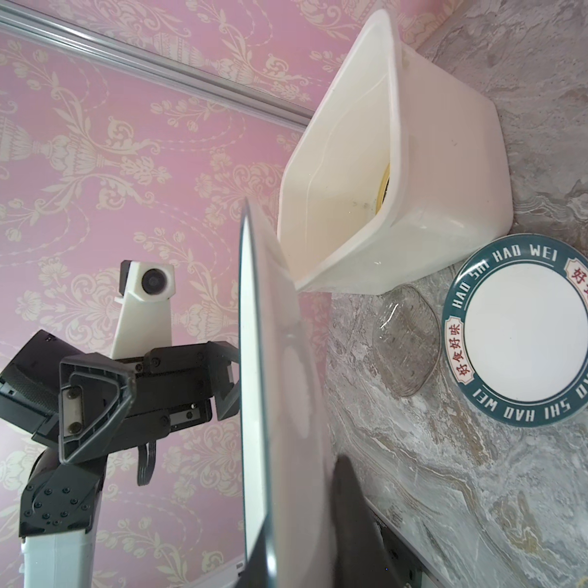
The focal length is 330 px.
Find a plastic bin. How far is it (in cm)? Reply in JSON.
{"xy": [398, 115], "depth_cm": 28.2}
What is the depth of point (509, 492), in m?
0.34
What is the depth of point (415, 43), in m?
0.58
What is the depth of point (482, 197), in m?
0.34
